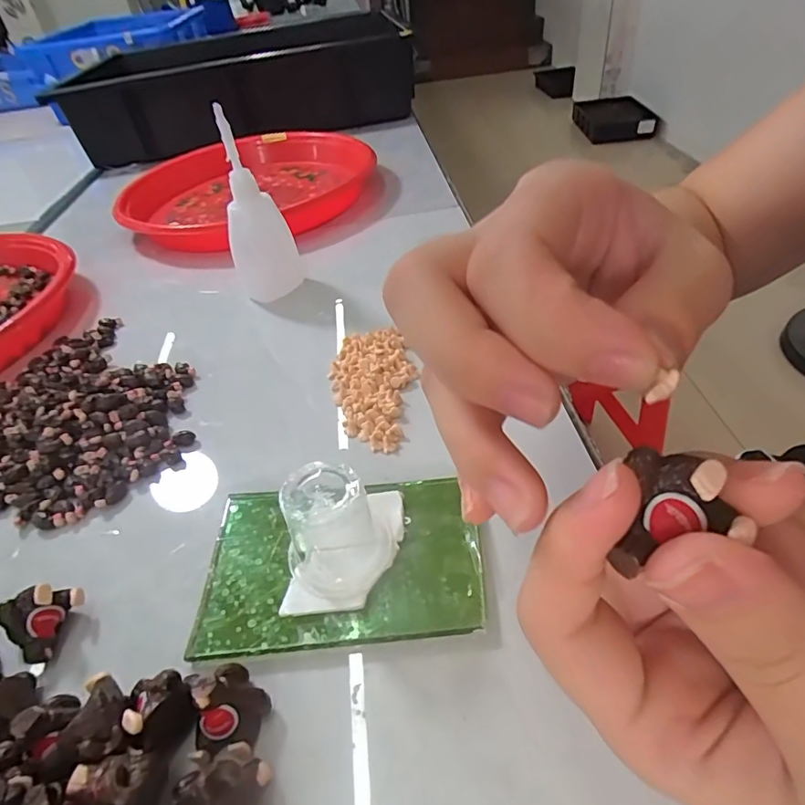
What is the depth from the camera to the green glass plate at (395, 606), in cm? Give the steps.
Edge pixels: (205, 580), (482, 557)
Physical span parallel to the image plane ≈ 10.5 cm
Span in pixels = √((482 − 205)² + (580 − 557)²) = 278 px
Focal length ≈ 510 px
Distance = focal length × physical span / span in pixels = 510 × 10.5 / 278 = 19.3 cm
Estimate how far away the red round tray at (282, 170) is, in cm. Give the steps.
Edge pixels: (114, 219), (377, 158)
Physical span parallel to the image plane ≈ 26.3 cm
Span in pixels = √((377 − 114)² + (219 − 158)²) = 270 px
Distance = focal length × physical span / span in pixels = 510 × 26.3 / 270 = 49.7 cm
